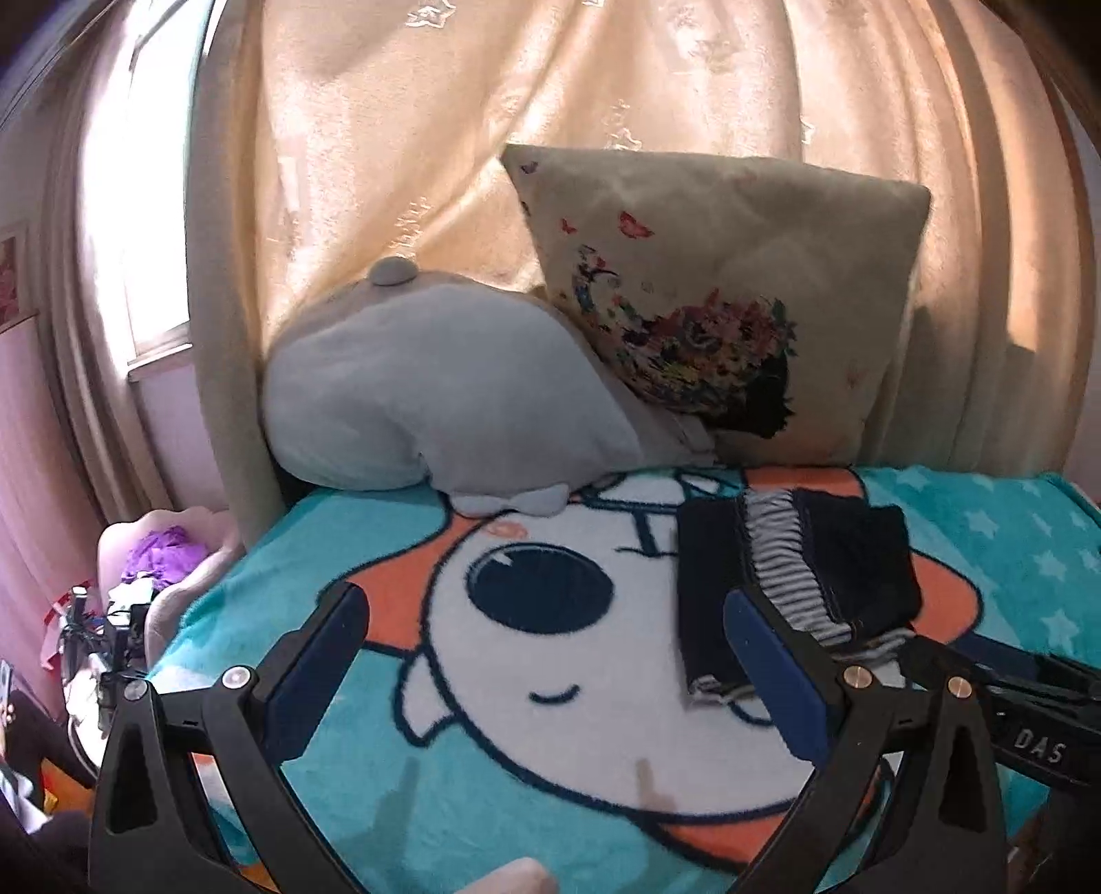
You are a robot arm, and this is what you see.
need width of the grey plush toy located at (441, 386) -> ~0.197 m
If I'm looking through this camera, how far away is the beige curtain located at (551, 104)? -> ~0.356 m
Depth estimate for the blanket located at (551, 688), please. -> ~0.206 m
